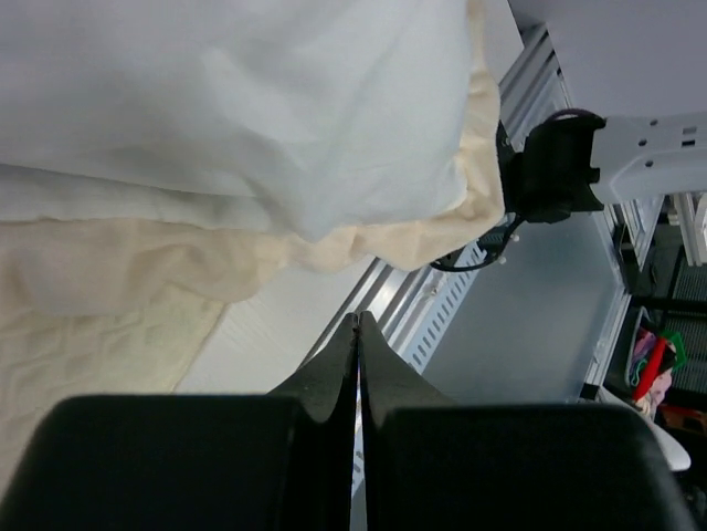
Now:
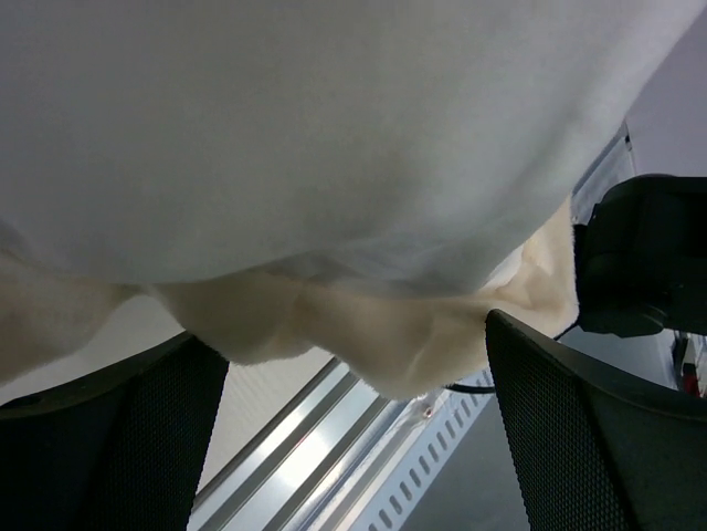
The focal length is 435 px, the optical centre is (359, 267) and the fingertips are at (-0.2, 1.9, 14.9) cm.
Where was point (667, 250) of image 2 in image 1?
[567, 167]
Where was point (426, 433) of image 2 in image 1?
[435, 304]
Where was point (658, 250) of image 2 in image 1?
[562, 168]
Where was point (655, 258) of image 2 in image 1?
[560, 173]
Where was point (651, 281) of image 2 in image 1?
[559, 187]
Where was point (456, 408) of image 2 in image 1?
[452, 288]
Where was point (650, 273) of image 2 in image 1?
[558, 183]
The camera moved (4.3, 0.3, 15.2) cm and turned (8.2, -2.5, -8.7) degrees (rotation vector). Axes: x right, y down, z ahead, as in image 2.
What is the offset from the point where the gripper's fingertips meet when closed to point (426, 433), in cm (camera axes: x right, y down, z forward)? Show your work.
Same point in image 1: (435, 304)
Lens distortion: small
With the camera's turn undone = (435, 304) rotated by (-8.2, 2.5, 8.7) degrees = (445, 381)
Shift in y = 381 - 433 = -52 px
Pixels from centre = 381 - 267 = 114 px
Depth = (focal length · move down - pixels from centre · move ahead) / shift = (435 · 0.3 - 114 · 15.2) / (-52) = (130.5 - 1732.8) / (-52) = -1602.3 / (-52) = 30.8 cm
Right of the camera = (x - centre x) · depth / focal length = (426 - 359) · 30.8 / 435 = 4.7 cm
Down from the camera = (y - centre y) · depth / focal length = (433 - 267) · 30.8 / 435 = 11.8 cm
From the fingertips = (right, down, depth) - fingertips = (4.7, 11.8, 30.8) - (-0.2, 1.9, 14.9) = (4.9, 9.9, 15.9) cm
Is that point where the fingertips would close? no
